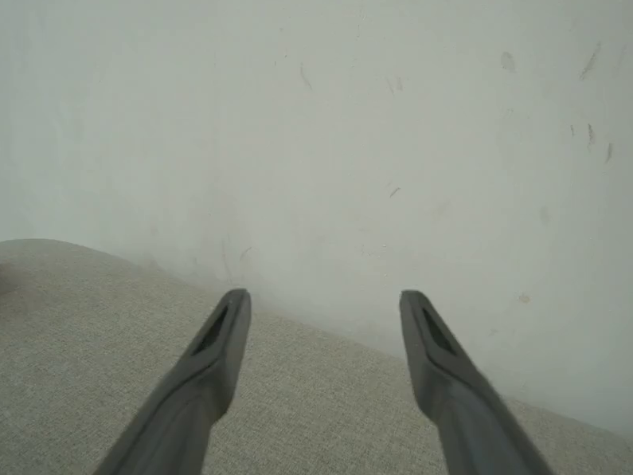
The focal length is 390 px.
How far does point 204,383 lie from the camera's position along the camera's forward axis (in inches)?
3.12

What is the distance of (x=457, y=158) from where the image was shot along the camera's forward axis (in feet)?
1.20

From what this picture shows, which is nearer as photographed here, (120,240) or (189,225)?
(189,225)

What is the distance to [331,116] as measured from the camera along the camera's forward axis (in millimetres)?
413

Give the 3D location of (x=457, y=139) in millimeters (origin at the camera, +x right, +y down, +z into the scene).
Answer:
(129, -89, 360)

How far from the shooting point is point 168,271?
0.65 m

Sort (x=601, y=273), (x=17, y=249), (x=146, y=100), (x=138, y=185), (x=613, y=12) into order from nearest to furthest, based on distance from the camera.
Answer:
(x=613, y=12) → (x=601, y=273) → (x=17, y=249) → (x=146, y=100) → (x=138, y=185)

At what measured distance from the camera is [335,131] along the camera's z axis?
1.368 feet

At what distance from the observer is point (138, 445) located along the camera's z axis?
0.07m

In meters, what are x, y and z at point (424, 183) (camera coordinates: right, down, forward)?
(0.107, -0.053, 0.388)

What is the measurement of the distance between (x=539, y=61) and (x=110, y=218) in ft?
2.11

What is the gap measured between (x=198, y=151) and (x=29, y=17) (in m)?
0.36

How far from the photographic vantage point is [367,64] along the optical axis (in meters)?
0.38

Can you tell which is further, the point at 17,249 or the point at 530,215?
the point at 17,249

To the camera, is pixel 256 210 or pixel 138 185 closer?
pixel 256 210

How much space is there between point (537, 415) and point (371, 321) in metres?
0.21

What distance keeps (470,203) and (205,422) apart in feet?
1.14

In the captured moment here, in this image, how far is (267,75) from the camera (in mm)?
435

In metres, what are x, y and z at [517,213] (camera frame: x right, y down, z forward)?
(0.183, -0.022, 0.355)

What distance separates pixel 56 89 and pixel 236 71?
1.189 feet

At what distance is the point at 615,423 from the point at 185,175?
1.896 feet

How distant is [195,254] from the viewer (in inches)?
23.48

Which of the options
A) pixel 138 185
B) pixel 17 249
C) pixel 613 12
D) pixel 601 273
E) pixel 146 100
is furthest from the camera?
pixel 138 185
